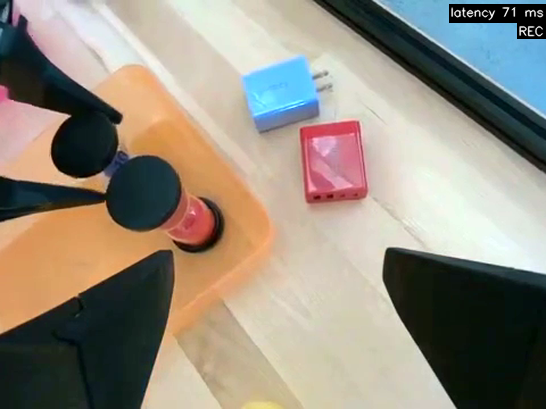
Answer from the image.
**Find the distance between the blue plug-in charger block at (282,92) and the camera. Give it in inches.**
roughly 11.8 in

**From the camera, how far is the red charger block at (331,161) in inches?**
roughly 11.0 in

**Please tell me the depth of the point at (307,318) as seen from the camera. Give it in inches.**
roughly 10.8 in

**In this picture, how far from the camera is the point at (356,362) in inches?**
roughly 10.3 in

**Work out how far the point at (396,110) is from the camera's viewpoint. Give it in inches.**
roughly 12.2 in

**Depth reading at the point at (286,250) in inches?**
roughly 11.5 in

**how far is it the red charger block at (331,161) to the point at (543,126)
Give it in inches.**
roughly 5.8 in

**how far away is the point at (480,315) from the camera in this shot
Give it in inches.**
roughly 2.8 in

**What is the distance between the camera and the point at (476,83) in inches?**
roughly 11.3 in

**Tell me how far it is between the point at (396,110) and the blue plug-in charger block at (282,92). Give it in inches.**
roughly 3.7 in

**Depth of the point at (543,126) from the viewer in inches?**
roughly 10.6 in

